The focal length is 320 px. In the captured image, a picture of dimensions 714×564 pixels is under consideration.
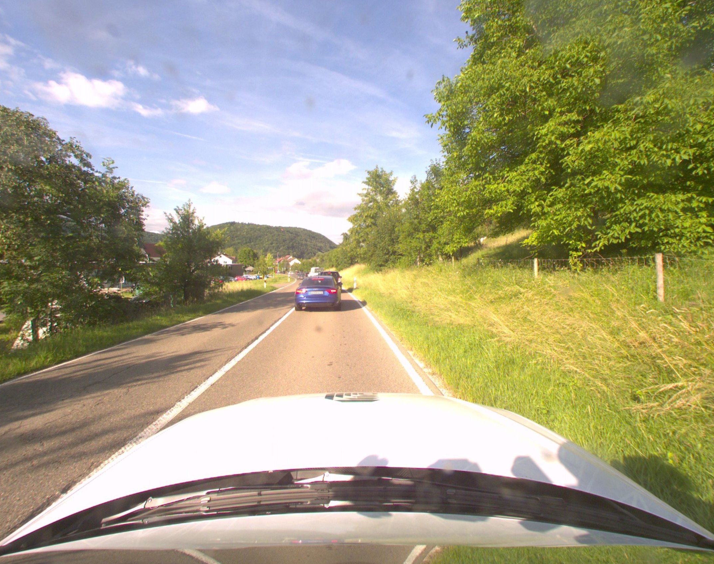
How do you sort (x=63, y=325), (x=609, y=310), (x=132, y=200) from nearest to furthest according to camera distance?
(x=609, y=310)
(x=63, y=325)
(x=132, y=200)

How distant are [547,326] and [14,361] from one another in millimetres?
9019

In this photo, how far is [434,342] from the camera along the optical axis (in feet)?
20.7

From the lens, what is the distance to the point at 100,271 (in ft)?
31.9

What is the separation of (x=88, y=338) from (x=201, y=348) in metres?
2.62

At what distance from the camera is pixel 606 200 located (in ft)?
26.2

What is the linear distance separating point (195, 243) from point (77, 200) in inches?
309

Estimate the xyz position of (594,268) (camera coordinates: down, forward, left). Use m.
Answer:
(-0.39, 9.83, -7.03)

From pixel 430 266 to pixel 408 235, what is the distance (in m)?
2.81

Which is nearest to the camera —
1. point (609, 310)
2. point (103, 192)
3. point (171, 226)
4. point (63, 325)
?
point (609, 310)

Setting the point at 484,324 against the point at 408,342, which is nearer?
the point at 484,324

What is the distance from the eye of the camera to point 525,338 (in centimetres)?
546

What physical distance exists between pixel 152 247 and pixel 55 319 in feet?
25.5

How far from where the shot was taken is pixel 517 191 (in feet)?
34.3

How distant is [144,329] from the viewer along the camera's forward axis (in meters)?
8.37

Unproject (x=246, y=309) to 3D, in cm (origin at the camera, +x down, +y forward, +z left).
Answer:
(112, 1364, 472)

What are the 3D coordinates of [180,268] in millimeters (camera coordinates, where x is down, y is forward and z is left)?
(-648, 15377, 8555)

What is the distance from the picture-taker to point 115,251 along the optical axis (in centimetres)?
960

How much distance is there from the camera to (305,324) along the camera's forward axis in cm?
947

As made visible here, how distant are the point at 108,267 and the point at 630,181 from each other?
15.9 m

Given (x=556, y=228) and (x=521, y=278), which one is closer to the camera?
(x=556, y=228)

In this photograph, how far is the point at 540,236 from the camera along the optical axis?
9571mm

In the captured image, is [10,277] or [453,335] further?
[10,277]
